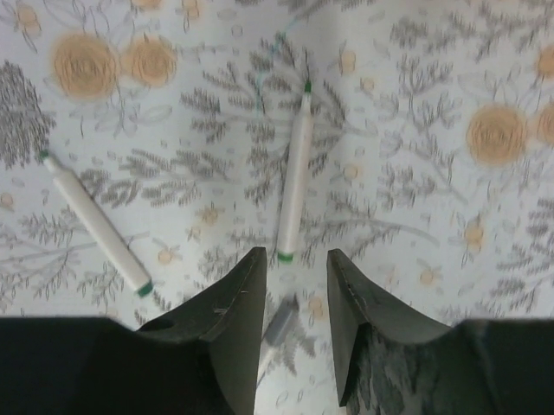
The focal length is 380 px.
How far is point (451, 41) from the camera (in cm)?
23.0
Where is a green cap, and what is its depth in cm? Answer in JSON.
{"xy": [145, 290], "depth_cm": 24.6}
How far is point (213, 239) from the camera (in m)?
0.248
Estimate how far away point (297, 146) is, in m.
0.236
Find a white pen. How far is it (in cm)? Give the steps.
Pixel: (89, 213)
Opposite edges: (43, 151), (148, 293)
Apparent size = √((148 - 43)² + (293 - 151)²) = 177 px
Actual size ≈ 11.2 cm
Distance from the camera = focal length × actual size / apparent size = 380 × 11.2 / 177 = 24.0 cm
